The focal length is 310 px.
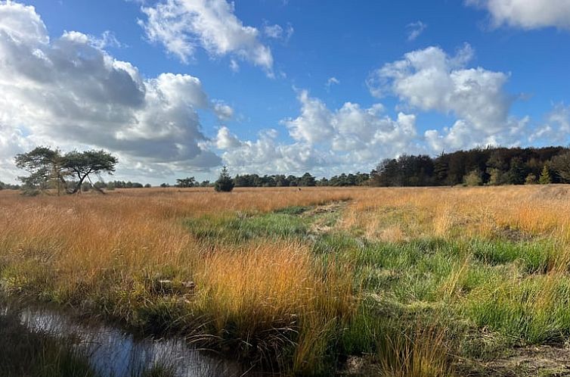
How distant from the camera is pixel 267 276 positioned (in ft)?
13.2

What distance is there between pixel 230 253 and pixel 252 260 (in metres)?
0.99

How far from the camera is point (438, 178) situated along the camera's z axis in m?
73.1

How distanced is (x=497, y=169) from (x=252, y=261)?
64762mm

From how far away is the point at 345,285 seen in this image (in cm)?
416

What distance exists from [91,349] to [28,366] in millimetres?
703

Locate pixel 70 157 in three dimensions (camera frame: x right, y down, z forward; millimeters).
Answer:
(-23539, -3363, 33625)

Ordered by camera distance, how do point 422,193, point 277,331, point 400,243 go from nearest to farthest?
point 277,331 → point 400,243 → point 422,193

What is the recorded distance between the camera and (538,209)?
9.27 m

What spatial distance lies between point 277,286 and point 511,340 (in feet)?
8.48

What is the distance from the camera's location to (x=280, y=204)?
64.2ft

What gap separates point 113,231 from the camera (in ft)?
22.8

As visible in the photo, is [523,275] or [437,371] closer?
[437,371]

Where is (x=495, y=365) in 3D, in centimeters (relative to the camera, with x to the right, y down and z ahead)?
(200, 168, 291)

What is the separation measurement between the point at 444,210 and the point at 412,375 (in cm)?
911

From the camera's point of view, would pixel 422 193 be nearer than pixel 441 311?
No

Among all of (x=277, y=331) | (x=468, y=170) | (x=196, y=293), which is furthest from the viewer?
(x=468, y=170)

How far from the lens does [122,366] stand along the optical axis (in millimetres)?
3098

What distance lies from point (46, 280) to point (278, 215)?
1066cm

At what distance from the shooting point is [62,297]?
4684mm

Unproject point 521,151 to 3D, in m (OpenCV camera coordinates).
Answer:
(57.86, -9.14, 74.75)

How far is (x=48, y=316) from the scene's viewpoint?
4.17m
